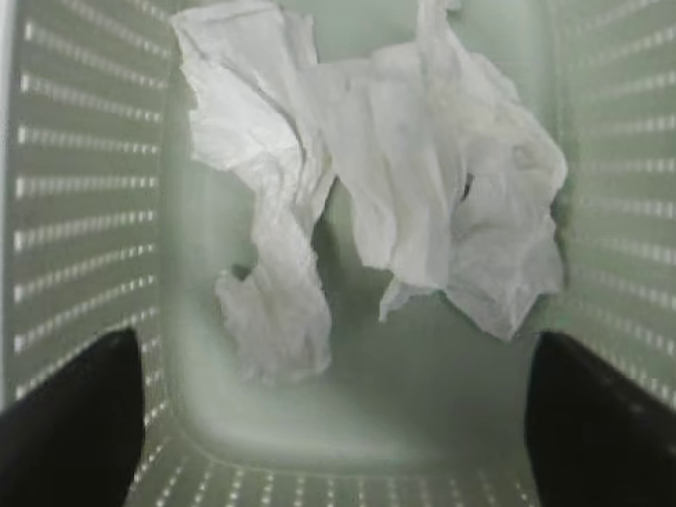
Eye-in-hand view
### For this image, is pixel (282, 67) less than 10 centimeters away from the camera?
no

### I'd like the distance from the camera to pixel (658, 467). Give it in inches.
3.2 inches

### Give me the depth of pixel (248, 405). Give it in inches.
9.6 inches

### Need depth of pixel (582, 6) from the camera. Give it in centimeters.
20.8 centimeters

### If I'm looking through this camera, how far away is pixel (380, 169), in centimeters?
22.2 centimeters

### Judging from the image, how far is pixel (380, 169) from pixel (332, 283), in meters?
0.043 meters

